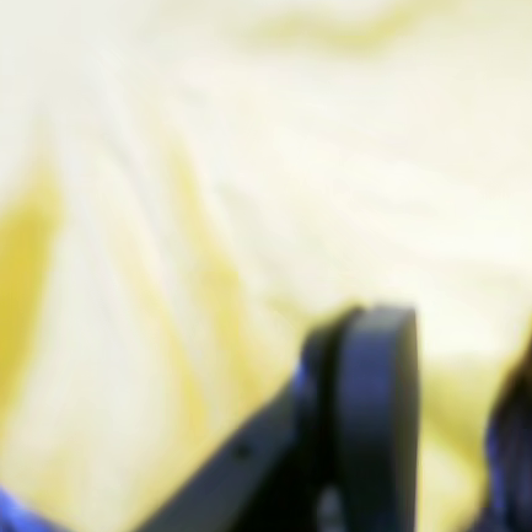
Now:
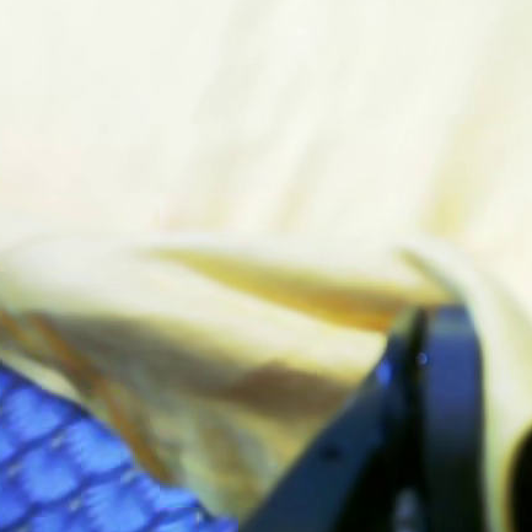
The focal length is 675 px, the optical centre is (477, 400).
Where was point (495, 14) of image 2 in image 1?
out of view
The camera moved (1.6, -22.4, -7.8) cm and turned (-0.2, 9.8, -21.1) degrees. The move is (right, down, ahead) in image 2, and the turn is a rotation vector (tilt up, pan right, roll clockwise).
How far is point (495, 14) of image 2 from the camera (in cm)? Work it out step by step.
Match in image 1: out of view, so can't triangulate
Depth by eye ≈ 23.1 cm
